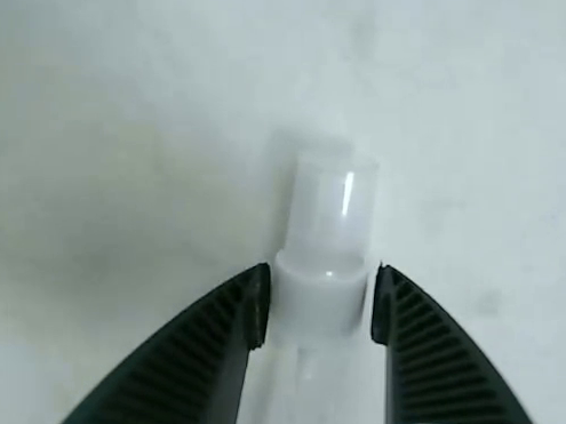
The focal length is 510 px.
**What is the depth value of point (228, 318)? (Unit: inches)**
4.5 inches

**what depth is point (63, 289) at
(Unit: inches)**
5.4 inches

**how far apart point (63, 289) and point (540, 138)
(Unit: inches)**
4.9 inches

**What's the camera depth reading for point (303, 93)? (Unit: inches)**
4.7 inches

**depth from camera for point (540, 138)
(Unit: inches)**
4.8 inches

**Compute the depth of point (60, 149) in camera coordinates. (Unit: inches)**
4.9 inches

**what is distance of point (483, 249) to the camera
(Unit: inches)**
5.2 inches

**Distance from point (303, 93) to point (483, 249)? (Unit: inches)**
2.4 inches

